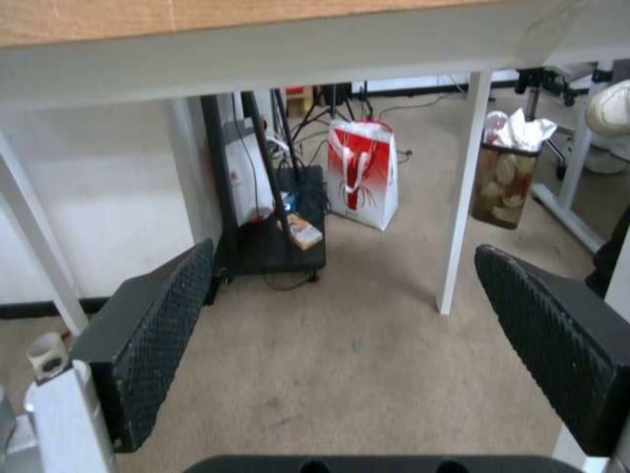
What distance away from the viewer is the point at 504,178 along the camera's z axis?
124.6 cm

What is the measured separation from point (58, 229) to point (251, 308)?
63.1 cm

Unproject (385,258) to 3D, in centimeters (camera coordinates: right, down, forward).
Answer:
(26.3, 5.8, 120.3)

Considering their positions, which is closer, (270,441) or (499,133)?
(270,441)

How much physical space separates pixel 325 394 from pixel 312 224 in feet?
1.780

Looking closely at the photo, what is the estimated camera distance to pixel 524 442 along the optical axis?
2.385 feet

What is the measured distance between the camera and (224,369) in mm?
931

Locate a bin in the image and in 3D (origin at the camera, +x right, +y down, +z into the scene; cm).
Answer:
(505, 184), at (75.1, -15.9, 125.4)

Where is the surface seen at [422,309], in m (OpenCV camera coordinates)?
(0.345, 0.173, 1.025)

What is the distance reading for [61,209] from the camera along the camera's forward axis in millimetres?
968

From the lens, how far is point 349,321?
3.329 ft

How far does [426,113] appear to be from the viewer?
2097mm

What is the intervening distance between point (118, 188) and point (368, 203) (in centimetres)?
90.2

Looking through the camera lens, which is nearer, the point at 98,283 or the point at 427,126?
the point at 98,283

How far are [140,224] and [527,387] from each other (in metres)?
1.154

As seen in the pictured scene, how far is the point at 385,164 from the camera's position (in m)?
1.256

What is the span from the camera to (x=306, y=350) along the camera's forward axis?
0.954m
